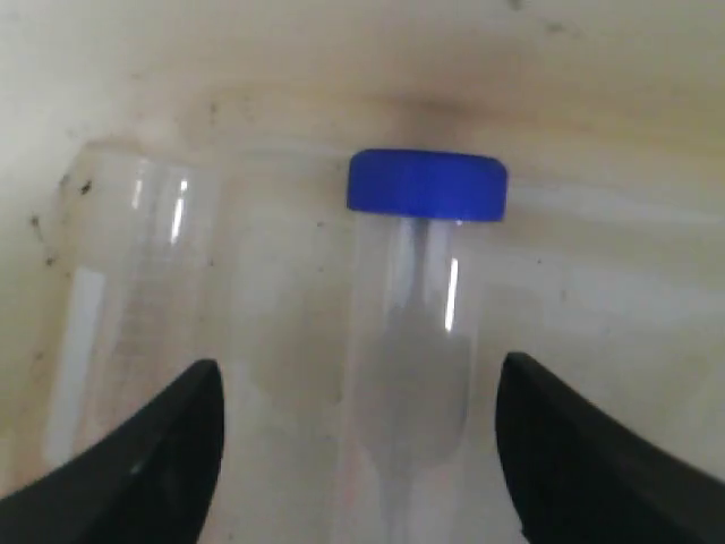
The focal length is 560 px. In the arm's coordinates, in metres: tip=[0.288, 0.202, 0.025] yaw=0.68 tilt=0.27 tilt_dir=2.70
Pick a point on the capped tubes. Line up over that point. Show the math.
Capped tubes: at (414, 341)
Where the gripper would land: (368, 362)
Gap right in the image ≈ 0.012 m
Gap up in the image ≈ 0.006 m
Image right, in the arm's axes = (cos(yaw), sin(yaw)) = (cos(0.68), sin(0.68)) = (0.778, 0.629)
Image up, in the arm's axes = (-sin(yaw), cos(yaw)) = (-0.629, 0.778)
Move = gap right * image right + gap up * image up = 0.012 * (0.778, 0.629) + 0.006 * (-0.629, 0.778) = (0.006, 0.012) m
Goal = tip + move = (0.288, 0.202) + (0.006, 0.012) = (0.294, 0.214) m
Distance to move = sqrt(0.006^2 + 0.012^2) = 0.013 m
Lined up already (within 0.02 m)? 0.013 < 0.02, so yes
